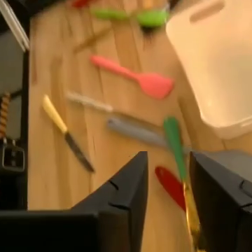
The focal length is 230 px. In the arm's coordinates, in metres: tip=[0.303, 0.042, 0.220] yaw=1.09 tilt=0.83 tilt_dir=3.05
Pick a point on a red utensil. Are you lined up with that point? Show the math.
Red utensil: at (172, 188)
Spot straight below the gripper: (226, 198)
Gap right in the picture ≈ -0.073 m
Gap up in the picture ≈ 0.016 m
Picture right, in the arm's axes = (cos(yaw), sin(yaw)) = (cos(1.09), sin(1.09)) = (0.462, 0.887)
Picture up, in the arm's axes = (-sin(yaw), cos(yaw)) = (-0.887, 0.462)
Move = gap right × picture right + gap up × picture up = -0.073 × (0.462, 0.887) + 0.016 × (-0.887, 0.462) = (-0.048, -0.057) m
New position = tip + move = (0.303, 0.042) + (-0.048, -0.057) = (0.255, -0.015) m
Distance to move = √((-0.048)² + (-0.057)²) = 0.075 m
Lined up (within 0.02 m)? 0.075 ≥ 0.02, so no
